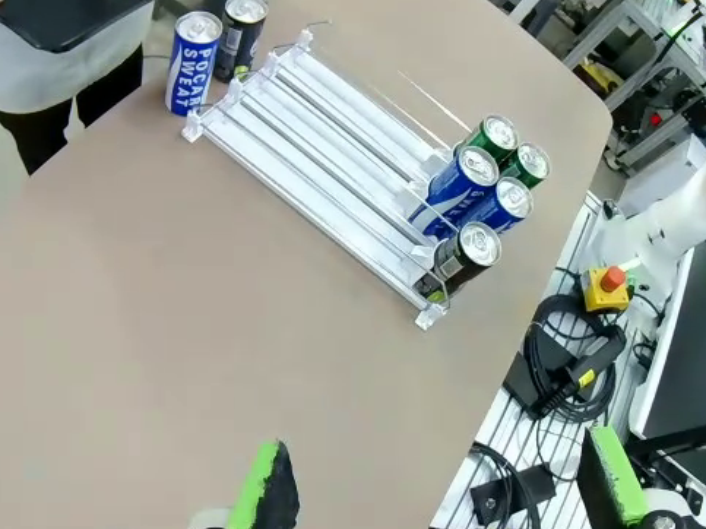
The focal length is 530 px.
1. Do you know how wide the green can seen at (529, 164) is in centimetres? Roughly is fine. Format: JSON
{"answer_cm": 5}
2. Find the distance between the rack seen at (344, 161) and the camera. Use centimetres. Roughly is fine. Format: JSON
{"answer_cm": 66}
